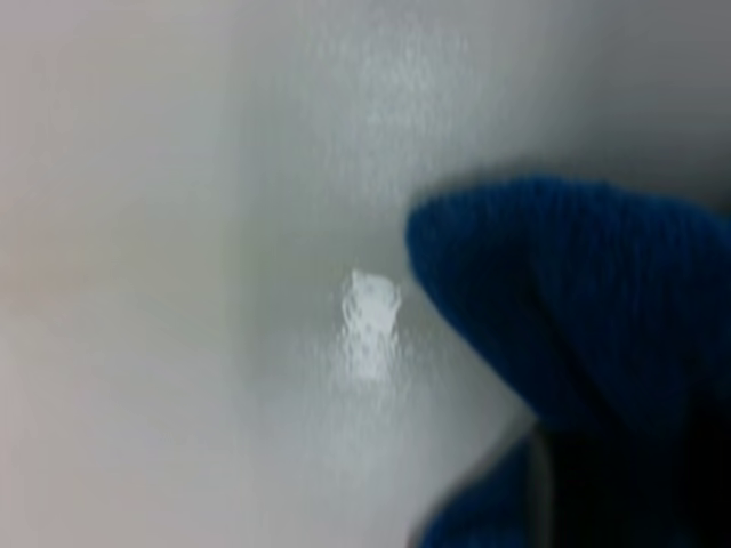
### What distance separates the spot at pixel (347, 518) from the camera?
about 16 cm

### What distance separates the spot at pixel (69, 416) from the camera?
about 15 cm

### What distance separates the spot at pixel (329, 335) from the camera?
about 15 cm

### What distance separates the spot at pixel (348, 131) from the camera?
about 13 cm

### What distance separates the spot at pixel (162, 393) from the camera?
about 15 cm

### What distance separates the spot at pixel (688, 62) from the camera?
about 12 cm

